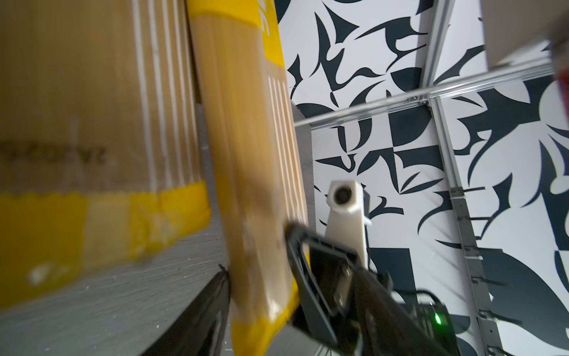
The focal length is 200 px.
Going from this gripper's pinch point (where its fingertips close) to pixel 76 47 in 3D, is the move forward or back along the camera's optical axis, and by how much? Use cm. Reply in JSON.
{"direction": "back", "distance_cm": 3.8}

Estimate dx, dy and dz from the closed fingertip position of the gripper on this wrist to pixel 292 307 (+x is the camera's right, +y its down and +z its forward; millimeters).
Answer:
(1, 27, 27)

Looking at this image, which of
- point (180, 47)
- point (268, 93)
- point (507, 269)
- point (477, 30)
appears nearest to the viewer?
point (180, 47)

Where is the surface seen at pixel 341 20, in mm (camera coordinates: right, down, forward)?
(115, -325, 462)

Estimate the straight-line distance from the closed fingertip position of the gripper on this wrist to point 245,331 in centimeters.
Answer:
2.8

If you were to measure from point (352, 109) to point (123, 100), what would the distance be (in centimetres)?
81.3

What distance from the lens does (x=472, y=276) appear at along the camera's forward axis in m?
0.55

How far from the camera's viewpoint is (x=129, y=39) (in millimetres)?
64

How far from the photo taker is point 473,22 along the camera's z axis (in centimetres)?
46.8

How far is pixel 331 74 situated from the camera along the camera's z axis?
62.0 centimetres

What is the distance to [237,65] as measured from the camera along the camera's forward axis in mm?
91

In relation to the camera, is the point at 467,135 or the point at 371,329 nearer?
the point at 371,329

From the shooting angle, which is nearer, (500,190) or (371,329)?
(371,329)

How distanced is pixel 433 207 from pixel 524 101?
1.302ft

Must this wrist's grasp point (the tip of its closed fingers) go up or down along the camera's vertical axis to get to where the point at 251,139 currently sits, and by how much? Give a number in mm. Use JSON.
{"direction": "up", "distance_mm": 65}

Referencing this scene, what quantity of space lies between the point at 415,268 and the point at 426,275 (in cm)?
3.3

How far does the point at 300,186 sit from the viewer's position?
0.14 metres

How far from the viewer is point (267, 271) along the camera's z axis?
100 mm

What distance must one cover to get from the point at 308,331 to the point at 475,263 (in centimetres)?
65.2

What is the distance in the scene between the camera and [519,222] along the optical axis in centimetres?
54.8

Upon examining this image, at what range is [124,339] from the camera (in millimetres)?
193

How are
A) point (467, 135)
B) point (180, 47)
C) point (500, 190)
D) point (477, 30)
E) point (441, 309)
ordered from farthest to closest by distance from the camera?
point (467, 135)
point (500, 190)
point (477, 30)
point (441, 309)
point (180, 47)

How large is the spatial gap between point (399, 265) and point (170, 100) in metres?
0.76

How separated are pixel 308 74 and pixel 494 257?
2.368 ft

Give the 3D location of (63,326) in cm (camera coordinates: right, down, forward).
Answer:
(-18.3, 11.7, 16.0)

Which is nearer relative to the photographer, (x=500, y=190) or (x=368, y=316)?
(x=368, y=316)

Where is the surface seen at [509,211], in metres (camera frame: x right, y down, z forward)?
(0.614, 0.109, 0.561)
